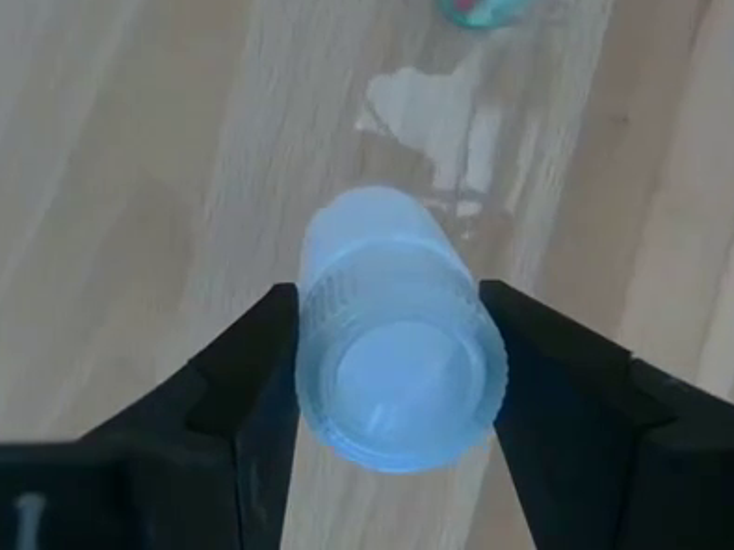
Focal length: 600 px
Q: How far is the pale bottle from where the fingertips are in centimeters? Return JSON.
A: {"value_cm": 2.6}
